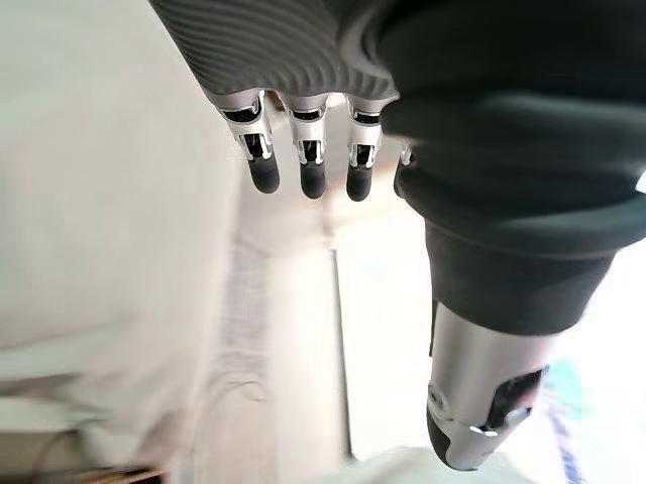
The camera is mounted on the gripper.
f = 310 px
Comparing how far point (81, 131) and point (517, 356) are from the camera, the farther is point (81, 131).
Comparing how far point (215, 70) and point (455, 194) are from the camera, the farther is point (215, 70).
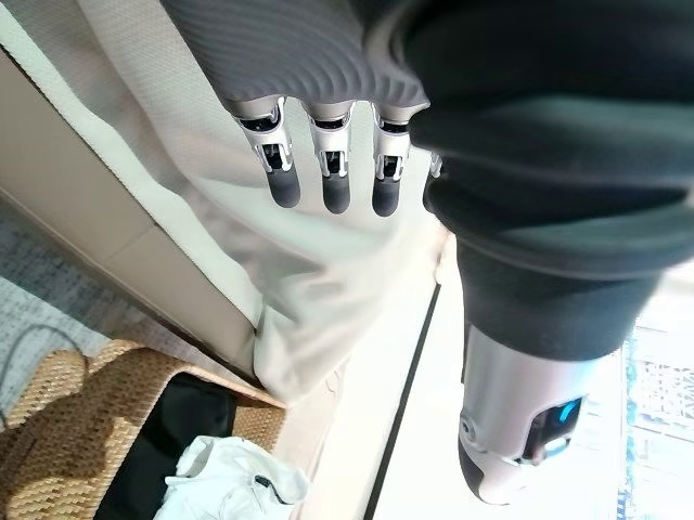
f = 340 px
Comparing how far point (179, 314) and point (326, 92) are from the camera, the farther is point (179, 314).
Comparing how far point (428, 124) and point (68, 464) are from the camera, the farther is point (68, 464).
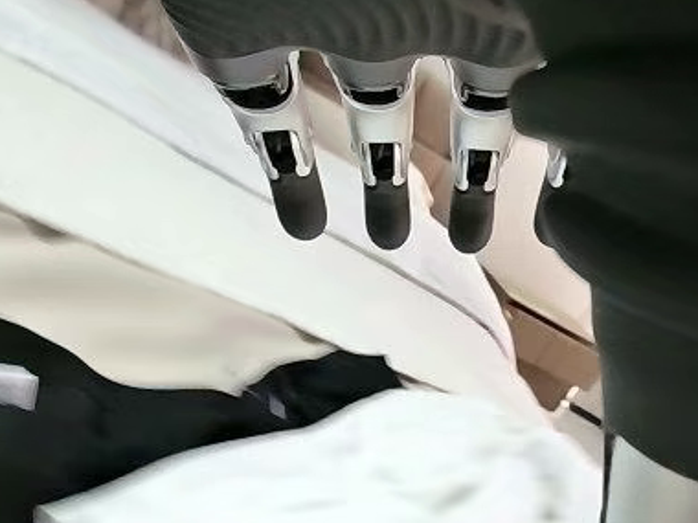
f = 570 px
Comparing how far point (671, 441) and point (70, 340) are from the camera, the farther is point (70, 340).
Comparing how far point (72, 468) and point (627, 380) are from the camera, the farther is point (72, 468).
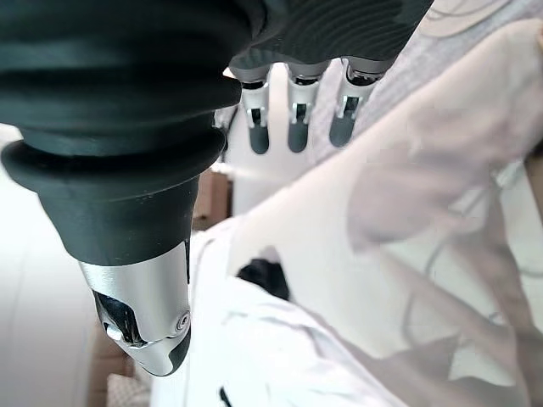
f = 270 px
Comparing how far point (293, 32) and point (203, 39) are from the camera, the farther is point (293, 32).
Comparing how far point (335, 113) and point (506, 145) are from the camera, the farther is point (506, 145).
